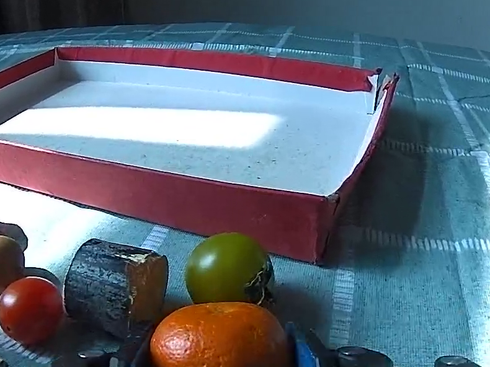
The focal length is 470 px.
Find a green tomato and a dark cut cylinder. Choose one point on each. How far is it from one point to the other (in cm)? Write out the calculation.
Green tomato: at (229, 268), depth ~ 16.3 cm
Dark cut cylinder: at (116, 287), depth ~ 15.3 cm
Difference in the image plane ~ 3.9 cm
Depth difference = 16.3 - 15.3 = 1.0 cm
Distance = sqrt(difference in the image plane**2 + depth difference**2) = sqrt(3.9**2 + 1.0**2) = 4.0 cm
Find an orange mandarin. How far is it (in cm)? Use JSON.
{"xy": [220, 360], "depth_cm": 10.9}
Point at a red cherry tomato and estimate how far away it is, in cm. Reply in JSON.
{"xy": [31, 309], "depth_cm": 16.2}
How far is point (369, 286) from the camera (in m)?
0.189
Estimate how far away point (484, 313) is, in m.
0.168
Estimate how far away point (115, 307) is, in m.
0.152
